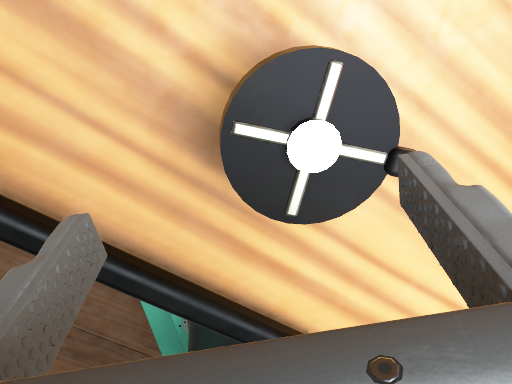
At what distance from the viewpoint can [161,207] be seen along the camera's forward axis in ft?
1.216

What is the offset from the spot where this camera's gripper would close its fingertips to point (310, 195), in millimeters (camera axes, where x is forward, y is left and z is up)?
(137, -42, 3)

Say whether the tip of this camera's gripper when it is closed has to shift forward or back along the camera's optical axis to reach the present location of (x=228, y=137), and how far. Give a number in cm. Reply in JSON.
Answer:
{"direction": "forward", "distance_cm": 11.3}

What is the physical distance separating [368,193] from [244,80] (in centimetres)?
11.7

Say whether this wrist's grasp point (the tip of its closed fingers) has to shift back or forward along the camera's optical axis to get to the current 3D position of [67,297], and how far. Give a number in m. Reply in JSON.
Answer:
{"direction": "back", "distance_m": 0.024}

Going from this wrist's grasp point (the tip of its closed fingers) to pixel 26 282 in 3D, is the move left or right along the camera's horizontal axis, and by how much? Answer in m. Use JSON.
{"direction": "left", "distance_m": 0.060}

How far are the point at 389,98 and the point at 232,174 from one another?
11.2 cm

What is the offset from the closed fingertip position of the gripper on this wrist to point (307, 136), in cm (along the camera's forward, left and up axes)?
(11.2, -3.7, 4.1)

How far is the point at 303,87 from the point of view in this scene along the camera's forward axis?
25.9 cm

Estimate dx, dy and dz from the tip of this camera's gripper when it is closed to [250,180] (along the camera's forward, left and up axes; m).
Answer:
(0.127, -0.001, 0.013)

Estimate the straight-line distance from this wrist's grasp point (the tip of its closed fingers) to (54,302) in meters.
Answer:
0.068

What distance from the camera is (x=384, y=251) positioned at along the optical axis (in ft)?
1.372

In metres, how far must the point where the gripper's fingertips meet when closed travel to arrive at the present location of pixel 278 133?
0.122

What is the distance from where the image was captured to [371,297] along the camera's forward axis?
0.440 m

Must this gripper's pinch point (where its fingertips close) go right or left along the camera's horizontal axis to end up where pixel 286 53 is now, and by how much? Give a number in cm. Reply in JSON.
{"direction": "right", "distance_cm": 2.2}

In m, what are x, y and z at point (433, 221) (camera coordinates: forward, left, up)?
(0.117, -0.049, -0.008)

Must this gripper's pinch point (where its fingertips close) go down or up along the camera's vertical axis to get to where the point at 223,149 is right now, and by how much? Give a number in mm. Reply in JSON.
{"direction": "up", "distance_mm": 33}

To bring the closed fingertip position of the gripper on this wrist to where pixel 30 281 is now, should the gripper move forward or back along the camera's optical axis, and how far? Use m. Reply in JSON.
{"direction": "back", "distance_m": 0.035}

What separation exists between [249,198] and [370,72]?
0.367ft

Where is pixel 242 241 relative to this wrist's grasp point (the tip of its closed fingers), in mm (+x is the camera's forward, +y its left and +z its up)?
(242, 8, -41)
